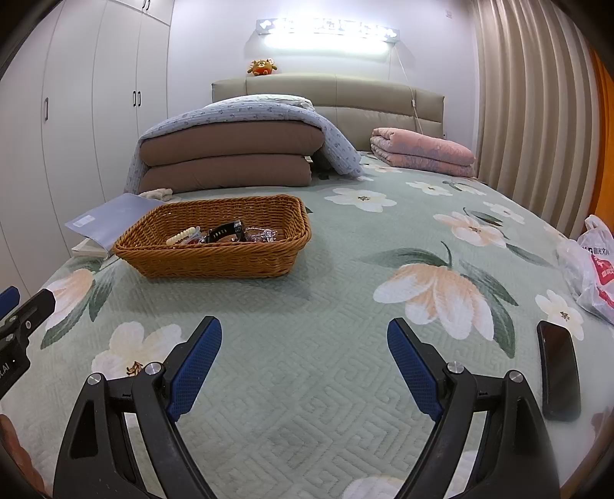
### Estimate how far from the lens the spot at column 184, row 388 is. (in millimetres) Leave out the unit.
68

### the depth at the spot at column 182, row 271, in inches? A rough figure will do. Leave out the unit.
12

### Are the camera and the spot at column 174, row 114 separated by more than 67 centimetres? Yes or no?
yes

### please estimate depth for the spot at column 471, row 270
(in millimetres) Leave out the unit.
329

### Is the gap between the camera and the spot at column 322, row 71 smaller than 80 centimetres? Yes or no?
no

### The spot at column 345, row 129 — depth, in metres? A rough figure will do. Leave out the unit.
1.56

